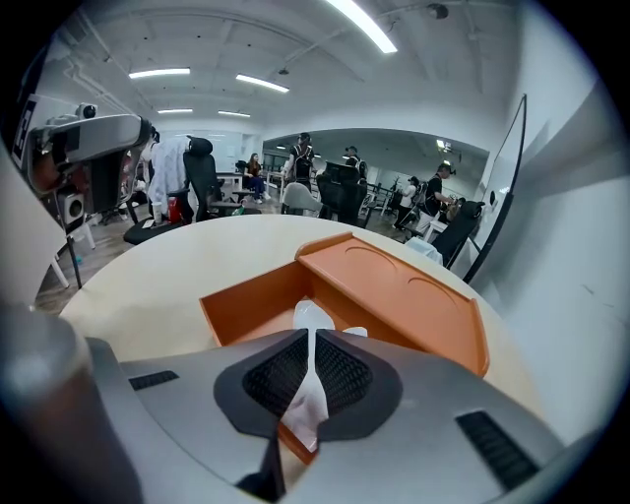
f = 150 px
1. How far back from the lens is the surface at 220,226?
The surface at 220,226 sits about 15.2 in away.
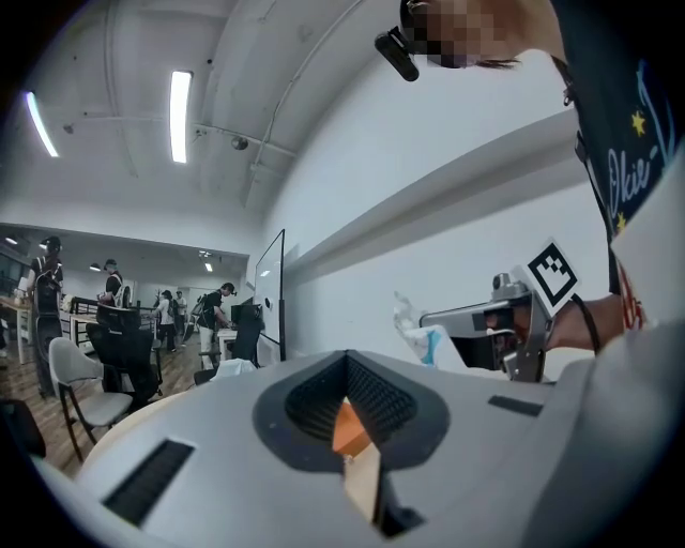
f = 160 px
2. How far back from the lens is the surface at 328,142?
The surface at 328,142 sits about 45.5 in away.
